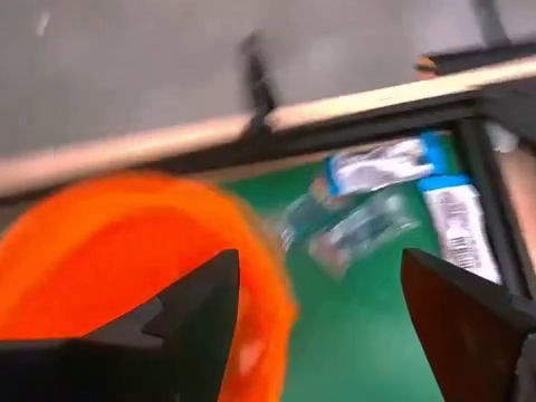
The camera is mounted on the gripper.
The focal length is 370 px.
**To make more packing room between the gripper and the dark bar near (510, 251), which direction should the dark bar be pushed, as seen from the camera, left or right?**
Right

**To move the dark bar away from the middle of the image, do I slide it right or left?**
Right

